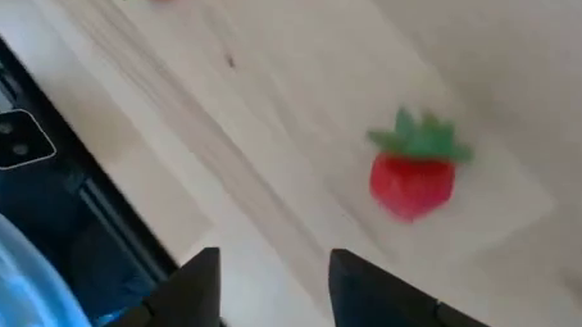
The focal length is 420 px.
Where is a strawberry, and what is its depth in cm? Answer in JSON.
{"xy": [419, 155], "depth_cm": 17.4}
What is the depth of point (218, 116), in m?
0.224
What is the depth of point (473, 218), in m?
0.175
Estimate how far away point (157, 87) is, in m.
0.239
